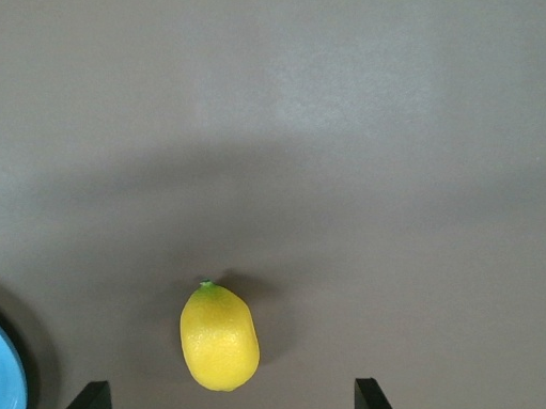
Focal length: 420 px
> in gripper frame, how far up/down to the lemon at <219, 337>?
Down 1.4 inches
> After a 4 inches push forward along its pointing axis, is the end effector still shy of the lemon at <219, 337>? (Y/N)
Y
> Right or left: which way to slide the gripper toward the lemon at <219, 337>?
Left
